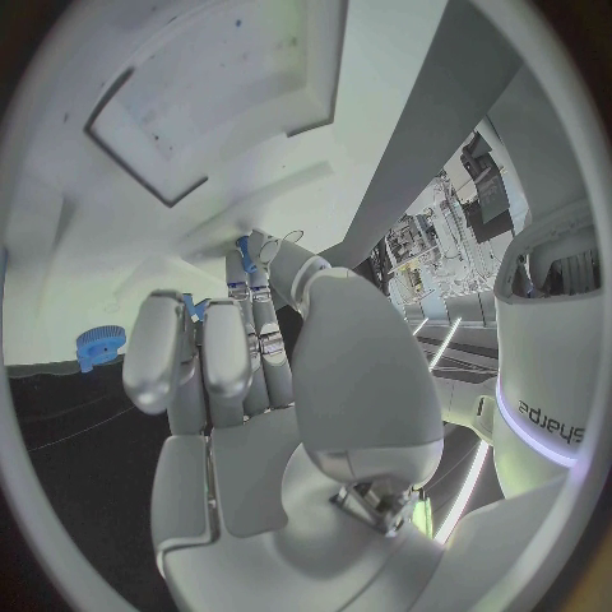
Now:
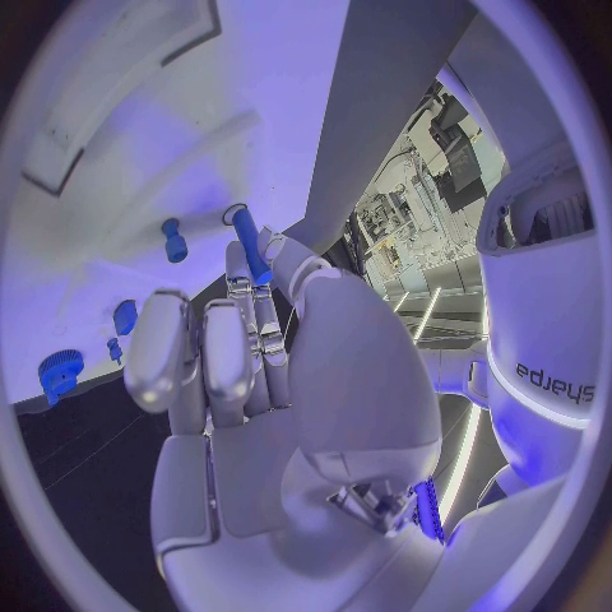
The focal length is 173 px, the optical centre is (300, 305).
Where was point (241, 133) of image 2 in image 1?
[313, 176]
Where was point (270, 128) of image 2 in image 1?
[336, 173]
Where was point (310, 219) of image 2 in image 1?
[346, 243]
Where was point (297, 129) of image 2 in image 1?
[355, 175]
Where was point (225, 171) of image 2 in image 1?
[293, 204]
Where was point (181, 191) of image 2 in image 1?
[256, 216]
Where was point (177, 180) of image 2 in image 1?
[256, 207]
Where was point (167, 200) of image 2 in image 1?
[243, 221]
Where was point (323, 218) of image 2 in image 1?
[357, 242]
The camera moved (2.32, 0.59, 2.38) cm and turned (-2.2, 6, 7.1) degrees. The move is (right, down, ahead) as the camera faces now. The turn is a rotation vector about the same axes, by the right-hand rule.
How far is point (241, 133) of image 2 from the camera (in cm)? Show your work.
Same point in image 1: (313, 176)
Lens distortion: too large to triangulate
Depth: about 7.7 cm
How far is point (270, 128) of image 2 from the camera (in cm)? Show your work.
Same point in image 1: (336, 173)
Lens distortion: too large to triangulate
Depth: about 8.7 cm
